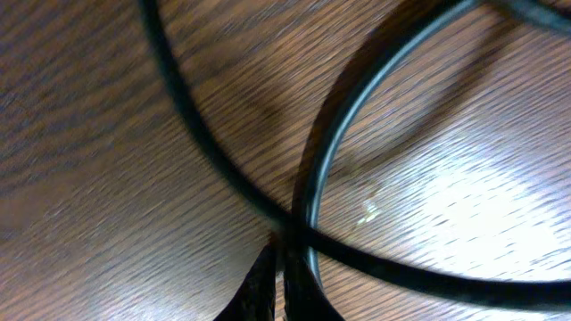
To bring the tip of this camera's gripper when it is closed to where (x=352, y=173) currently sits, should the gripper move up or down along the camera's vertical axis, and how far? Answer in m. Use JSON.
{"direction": "up", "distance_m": 0.031}

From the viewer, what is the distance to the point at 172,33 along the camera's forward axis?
0.258ft

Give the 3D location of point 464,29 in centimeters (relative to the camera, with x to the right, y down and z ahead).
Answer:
(4.7, -3.4, 7.5)

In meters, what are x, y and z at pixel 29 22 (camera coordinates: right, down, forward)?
(-0.070, -0.038, 0.079)

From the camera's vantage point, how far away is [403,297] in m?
0.099

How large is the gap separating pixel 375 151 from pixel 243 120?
1.56 inches

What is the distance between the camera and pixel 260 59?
0.079 meters

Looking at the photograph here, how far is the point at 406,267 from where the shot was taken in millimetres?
94

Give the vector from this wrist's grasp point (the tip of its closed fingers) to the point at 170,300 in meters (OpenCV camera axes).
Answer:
(-0.040, 0.016, 0.009)

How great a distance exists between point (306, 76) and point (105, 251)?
90 millimetres

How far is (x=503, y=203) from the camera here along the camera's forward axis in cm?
8.8

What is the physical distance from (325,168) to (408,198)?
0.028 meters

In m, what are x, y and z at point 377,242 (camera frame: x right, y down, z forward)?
(0.031, 0.027, 0.093)

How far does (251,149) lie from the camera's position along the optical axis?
3.41 inches

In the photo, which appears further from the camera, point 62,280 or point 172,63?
point 62,280

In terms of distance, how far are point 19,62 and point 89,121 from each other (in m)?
0.024

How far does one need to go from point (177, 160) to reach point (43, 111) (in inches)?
1.68

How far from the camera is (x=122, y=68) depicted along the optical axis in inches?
3.22

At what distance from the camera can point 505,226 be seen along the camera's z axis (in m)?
0.090

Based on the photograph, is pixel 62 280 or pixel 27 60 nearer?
pixel 27 60

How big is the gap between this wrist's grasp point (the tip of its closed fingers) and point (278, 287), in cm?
0.9

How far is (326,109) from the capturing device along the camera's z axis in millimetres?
82

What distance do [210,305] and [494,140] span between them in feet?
0.351

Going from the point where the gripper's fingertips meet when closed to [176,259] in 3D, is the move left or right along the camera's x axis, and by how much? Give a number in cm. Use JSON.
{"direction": "left", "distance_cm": 3.7}
